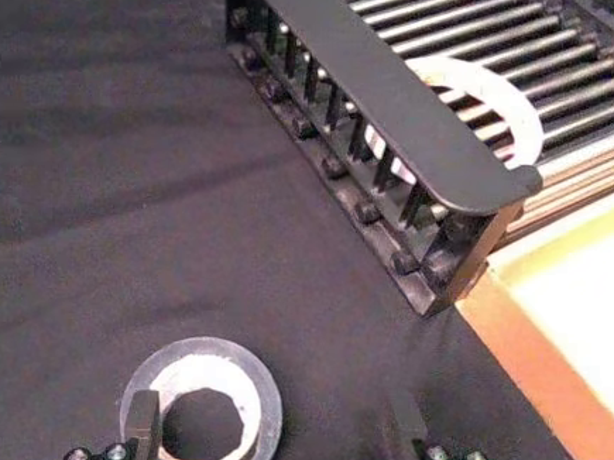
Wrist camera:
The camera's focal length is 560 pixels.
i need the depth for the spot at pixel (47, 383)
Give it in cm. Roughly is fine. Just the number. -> 22
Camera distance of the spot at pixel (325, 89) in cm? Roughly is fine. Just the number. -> 32
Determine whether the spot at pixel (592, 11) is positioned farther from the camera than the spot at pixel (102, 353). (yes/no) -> yes
